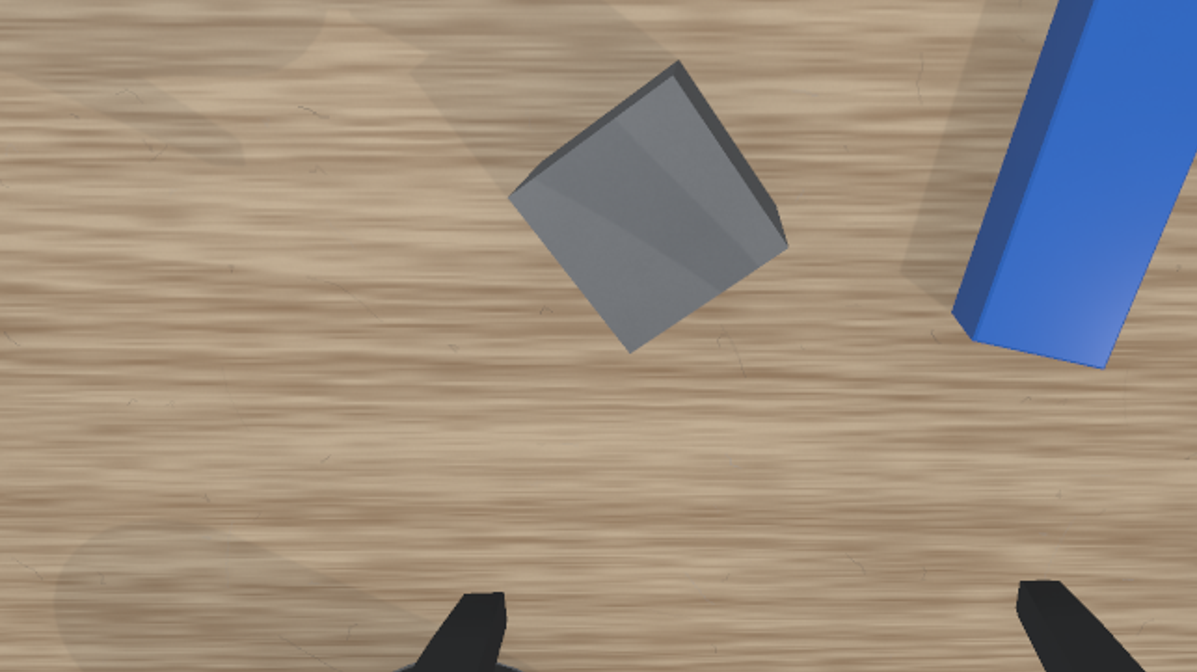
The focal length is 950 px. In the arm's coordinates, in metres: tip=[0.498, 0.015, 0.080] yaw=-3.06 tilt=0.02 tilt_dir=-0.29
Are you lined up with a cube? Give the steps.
Cube: at (652, 209)
Where the gripper would land: (742, 357)
Error right in the image ≈ -0.019 m
Error up in the image ≈ 0.049 m
Image right, in the arm's axes = (cos(yaw), sin(yaw)) = (cos(-3.06), sin(-3.06)) = (-0.997, -0.082)
Image up, in the arm's axes = (-sin(yaw), cos(yaw)) = (0.082, -0.997)
Move = error right · image right + error up · image up = -0.019 · (-0.997, -0.082) + 0.049 · (0.082, -0.997) = (0.023, -0.047) m
Target = tip + move = (0.498, 0.015) + (0.023, -0.047) = (0.521, -0.032) m
Length of the move = √(0.023² + (-0.047)²) = 0.052 m
Lined up (within 0.02 m)? 0.052 ≥ 0.02, so no
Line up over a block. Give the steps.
Block: at (1102, 151)
Where the gripper would land: (742, 357)
Error right in the image ≈ 0.079 m
Error up in the image ≈ 0.057 m
Image right, in the arm's axes = (cos(yaw), sin(yaw)) = (cos(-3.06), sin(-3.06)) = (-0.997, -0.082)
Image up, in the arm's axes = (-sin(yaw), cos(yaw)) = (0.082, -0.997)
Move = error right · image right + error up · image up = 0.079 · (-0.997, -0.082) + 0.057 · (0.082, -0.997) = (-0.074, -0.063) m
Target = tip + move = (0.498, 0.015) + (-0.074, -0.063) = (0.424, -0.048) m
Length of the move = √((-0.074)² + (-0.063)²) = 0.097 m
Lined up to begin with (within 0.02 m)? 0.097 ≥ 0.02, so no
